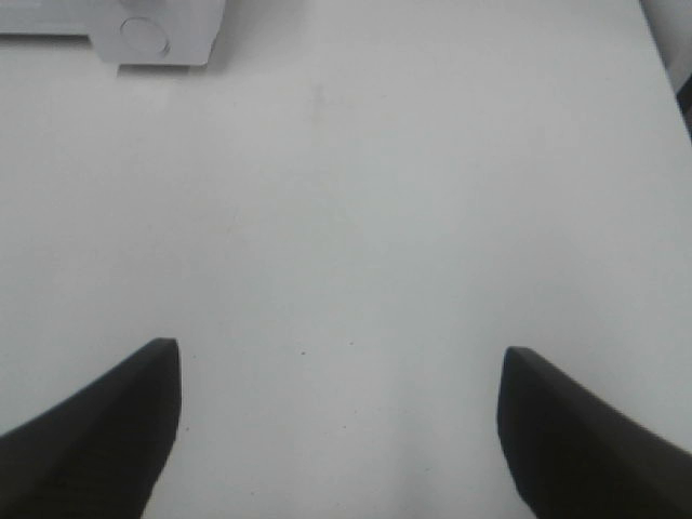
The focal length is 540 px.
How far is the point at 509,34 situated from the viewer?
0.522 metres

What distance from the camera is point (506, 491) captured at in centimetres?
31.5

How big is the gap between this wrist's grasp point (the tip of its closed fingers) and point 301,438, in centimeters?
23.2

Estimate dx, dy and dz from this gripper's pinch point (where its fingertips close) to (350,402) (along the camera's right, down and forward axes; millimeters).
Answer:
(2, 72, 223)

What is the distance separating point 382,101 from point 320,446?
29.2 cm

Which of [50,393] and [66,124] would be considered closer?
[50,393]

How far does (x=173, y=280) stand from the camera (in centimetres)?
38.9

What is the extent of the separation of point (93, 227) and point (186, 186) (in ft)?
0.245

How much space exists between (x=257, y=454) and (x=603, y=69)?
43.7 centimetres

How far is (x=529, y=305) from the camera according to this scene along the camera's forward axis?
37.6cm

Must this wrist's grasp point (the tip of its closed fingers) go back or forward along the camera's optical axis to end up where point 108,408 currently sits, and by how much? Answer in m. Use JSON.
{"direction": "back", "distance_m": 0.036}

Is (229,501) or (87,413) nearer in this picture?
(87,413)

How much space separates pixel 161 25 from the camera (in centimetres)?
42.5

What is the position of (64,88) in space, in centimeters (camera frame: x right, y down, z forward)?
(-25.2, -13.5, 48.6)

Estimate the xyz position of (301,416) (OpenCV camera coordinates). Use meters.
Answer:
(-0.029, 0.111, 0.339)

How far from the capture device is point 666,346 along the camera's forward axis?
1.183 ft

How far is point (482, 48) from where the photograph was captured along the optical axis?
51.1 centimetres

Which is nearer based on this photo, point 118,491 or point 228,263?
point 118,491

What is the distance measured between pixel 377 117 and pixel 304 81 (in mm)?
79

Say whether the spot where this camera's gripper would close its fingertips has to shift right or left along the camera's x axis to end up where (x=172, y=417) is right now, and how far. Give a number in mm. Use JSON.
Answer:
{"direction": "left", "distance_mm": 36}

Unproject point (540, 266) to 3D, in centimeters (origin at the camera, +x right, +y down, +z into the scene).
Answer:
(13.9, 2.0, 39.1)

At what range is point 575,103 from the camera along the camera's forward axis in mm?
474

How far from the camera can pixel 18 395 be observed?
349 millimetres

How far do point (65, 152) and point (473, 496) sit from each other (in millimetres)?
400

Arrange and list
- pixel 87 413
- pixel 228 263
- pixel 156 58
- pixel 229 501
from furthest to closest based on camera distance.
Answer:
pixel 156 58 > pixel 228 263 > pixel 229 501 > pixel 87 413

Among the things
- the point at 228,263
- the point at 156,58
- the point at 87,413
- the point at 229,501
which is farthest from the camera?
the point at 156,58

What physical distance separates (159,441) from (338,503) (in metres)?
0.239
